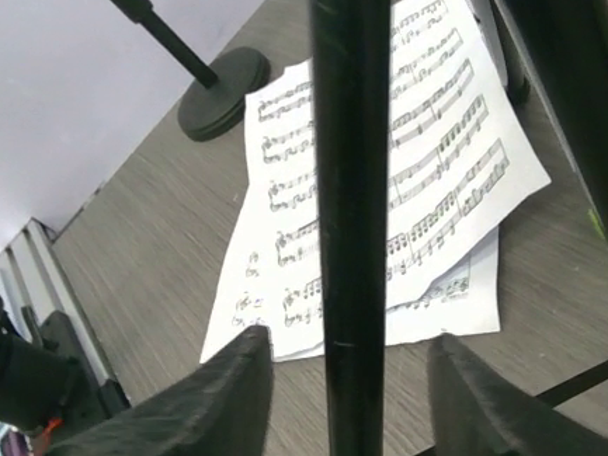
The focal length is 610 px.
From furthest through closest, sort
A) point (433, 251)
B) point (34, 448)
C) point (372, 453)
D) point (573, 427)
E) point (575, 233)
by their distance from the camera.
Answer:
point (34, 448), point (433, 251), point (575, 233), point (372, 453), point (573, 427)

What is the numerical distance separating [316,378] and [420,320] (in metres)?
0.074

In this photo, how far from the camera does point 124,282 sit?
0.553 meters

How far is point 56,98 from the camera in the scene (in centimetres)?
71.3

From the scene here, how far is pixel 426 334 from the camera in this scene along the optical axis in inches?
12.83

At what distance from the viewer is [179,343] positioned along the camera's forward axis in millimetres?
457

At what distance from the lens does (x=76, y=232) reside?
2.184ft

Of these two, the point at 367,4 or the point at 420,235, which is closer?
the point at 367,4

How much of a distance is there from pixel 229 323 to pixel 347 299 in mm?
322

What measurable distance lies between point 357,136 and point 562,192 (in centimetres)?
25.7

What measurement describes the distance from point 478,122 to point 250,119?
237 millimetres

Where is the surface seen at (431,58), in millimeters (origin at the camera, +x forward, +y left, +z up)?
(461, -98, 128)

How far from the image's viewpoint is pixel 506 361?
0.955 feet

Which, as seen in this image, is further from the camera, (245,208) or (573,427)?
(245,208)

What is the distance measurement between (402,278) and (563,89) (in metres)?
0.238

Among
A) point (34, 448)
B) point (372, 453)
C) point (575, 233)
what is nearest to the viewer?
point (372, 453)

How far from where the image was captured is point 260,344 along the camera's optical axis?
13.2 cm

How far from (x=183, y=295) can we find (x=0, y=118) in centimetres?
35.3

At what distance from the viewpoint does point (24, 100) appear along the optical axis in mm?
697

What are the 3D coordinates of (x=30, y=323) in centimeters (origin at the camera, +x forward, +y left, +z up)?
(54.9, 23.8, -8.5)

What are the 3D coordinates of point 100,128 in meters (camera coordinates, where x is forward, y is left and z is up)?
(0.747, 0.236, 0.116)

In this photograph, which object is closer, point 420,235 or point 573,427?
point 573,427

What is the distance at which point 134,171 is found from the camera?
661 mm
